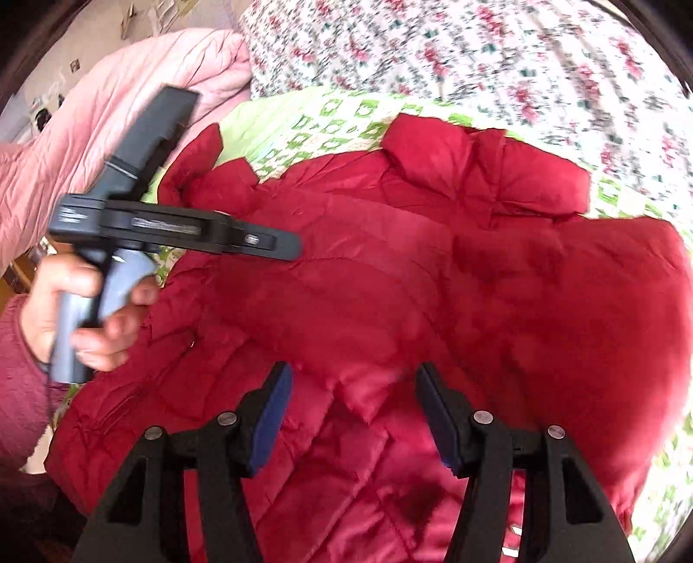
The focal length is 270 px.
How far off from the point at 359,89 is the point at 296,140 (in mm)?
162

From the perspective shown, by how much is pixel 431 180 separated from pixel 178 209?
9.38 inches

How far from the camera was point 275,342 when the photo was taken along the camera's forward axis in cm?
16.9

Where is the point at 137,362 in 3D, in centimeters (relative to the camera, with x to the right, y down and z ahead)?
(-20.1, 6.3, 18.6)

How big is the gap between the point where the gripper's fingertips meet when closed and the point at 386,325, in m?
0.038

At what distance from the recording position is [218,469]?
0.052 metres

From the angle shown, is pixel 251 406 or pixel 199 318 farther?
pixel 199 318

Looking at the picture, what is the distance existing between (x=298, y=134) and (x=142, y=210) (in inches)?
15.84

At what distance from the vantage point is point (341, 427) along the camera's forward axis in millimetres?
140

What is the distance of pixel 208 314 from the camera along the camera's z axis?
0.666 ft

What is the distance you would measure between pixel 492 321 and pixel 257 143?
51.1cm

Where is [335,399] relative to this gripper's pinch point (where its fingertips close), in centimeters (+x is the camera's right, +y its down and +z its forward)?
(-1.0, 2.5, 2.1)

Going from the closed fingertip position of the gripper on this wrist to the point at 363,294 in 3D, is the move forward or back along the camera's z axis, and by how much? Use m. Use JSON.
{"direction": "forward", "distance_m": 0.037}

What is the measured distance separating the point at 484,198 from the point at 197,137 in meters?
0.480

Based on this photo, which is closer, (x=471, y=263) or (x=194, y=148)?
(x=471, y=263)

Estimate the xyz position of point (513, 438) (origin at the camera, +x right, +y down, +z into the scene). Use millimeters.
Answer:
(52, 46, 65)

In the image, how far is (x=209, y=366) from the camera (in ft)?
0.577

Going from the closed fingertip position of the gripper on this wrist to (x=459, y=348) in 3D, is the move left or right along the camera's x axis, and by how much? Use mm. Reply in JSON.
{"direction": "right", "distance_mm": 67}

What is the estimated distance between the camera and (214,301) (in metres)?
0.207

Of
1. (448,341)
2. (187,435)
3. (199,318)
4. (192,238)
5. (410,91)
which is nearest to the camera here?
(187,435)

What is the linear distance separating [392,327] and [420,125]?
0.263m

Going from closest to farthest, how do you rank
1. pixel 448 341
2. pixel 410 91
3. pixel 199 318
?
pixel 448 341, pixel 199 318, pixel 410 91

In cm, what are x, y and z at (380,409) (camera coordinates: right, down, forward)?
(1.6, 6.2, 13.6)

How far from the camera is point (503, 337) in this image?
14.6 centimetres

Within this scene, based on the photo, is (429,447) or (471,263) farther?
(471,263)

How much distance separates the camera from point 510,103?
25.0 centimetres

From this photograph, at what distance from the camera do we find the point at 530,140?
0.854 feet
